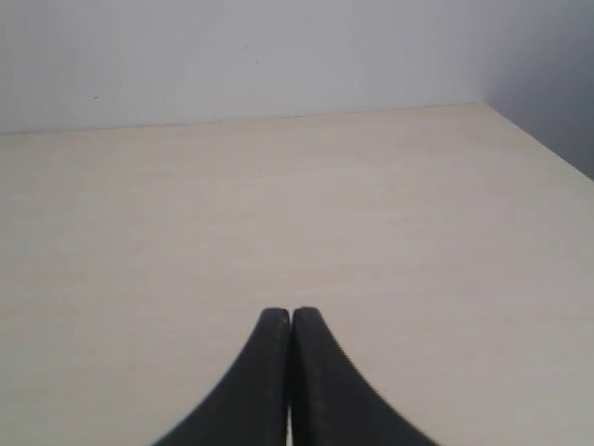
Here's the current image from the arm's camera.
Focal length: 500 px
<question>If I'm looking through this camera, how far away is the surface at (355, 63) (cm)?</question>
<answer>62.4 cm</answer>
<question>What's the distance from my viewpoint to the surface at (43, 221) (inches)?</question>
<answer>18.1 in</answer>
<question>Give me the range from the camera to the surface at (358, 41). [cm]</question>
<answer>60.8 cm</answer>
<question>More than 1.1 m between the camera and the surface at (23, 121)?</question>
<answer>nope</answer>
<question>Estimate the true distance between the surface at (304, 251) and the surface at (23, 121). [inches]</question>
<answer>16.1 in</answer>
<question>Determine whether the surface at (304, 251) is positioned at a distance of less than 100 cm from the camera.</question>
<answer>yep</answer>
